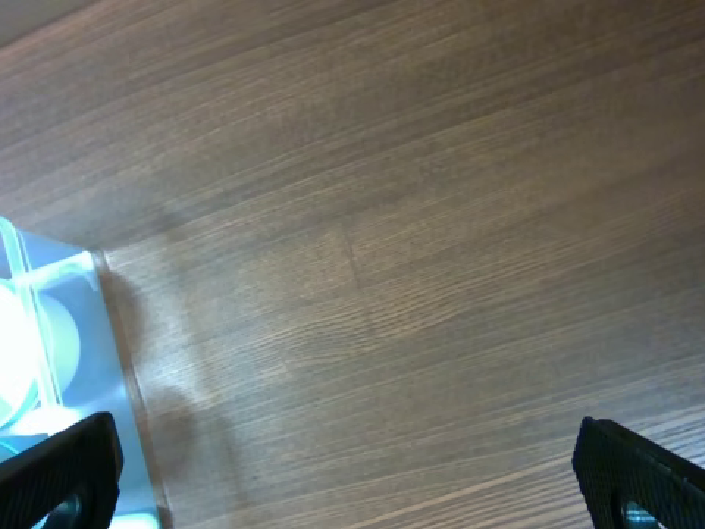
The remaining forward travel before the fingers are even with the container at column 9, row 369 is 244mm.
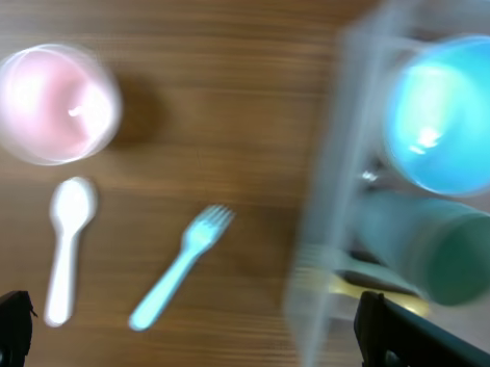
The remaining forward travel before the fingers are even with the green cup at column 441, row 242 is 128mm.
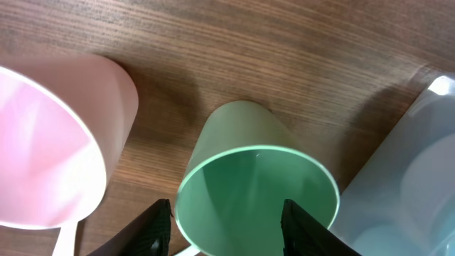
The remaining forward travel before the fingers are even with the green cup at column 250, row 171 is 73mm.
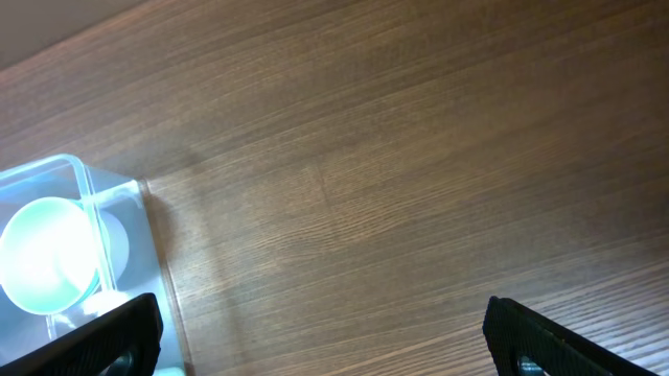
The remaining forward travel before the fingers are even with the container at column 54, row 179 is 244mm.
